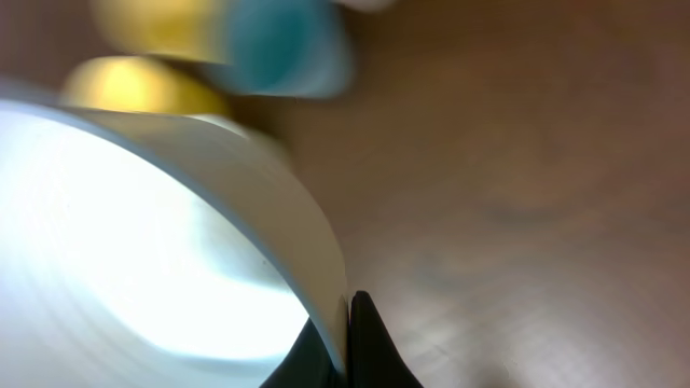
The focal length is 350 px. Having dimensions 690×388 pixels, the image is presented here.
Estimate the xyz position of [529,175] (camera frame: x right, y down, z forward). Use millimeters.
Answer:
(136, -13, 252)

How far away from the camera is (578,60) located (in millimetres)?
235

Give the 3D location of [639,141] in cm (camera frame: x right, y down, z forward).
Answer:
(19.9, -3.4, 23.1)

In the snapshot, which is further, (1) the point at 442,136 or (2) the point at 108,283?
(1) the point at 442,136

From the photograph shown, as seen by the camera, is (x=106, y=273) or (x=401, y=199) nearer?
(x=106, y=273)

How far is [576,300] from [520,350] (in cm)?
5.7

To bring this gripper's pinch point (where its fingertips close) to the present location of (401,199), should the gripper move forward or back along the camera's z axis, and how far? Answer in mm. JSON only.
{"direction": "forward", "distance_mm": 185}

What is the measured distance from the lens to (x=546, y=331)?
262 mm

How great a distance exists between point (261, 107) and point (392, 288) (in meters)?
0.191

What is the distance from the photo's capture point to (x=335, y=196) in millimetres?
295

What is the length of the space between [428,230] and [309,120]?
0.132m

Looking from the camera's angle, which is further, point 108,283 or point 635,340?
point 635,340

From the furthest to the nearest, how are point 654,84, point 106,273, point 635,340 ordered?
point 635,340, point 654,84, point 106,273

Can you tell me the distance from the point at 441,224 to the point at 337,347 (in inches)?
8.74

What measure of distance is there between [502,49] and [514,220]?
4.88 inches

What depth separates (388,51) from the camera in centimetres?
26.9

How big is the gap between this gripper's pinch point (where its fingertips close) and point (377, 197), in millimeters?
195

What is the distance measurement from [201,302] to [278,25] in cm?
16.8

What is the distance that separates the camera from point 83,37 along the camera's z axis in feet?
1.144

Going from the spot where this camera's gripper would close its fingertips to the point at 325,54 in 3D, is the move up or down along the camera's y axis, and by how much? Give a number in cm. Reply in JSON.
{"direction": "up", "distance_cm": 12.5}

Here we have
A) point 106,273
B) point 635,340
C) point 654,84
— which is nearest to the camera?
point 106,273

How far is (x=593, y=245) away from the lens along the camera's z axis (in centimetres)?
24.6

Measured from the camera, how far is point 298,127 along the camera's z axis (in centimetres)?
29.7

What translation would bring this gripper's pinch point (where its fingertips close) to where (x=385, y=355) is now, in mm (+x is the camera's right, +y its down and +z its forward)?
(8, -6, -34)

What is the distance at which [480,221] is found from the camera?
10.45 inches

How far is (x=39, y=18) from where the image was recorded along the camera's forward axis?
0.361 m

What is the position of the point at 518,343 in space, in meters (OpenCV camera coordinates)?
(0.136, 0.117, 0.268)
